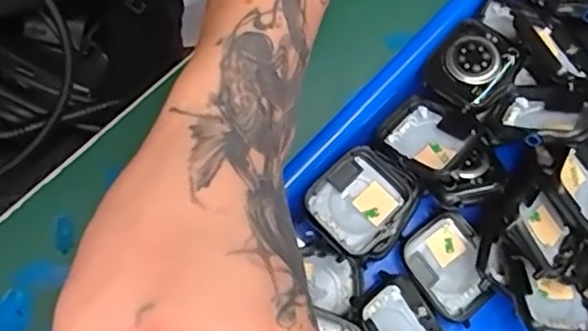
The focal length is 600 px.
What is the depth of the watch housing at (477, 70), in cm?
28.6
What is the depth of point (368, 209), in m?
0.263
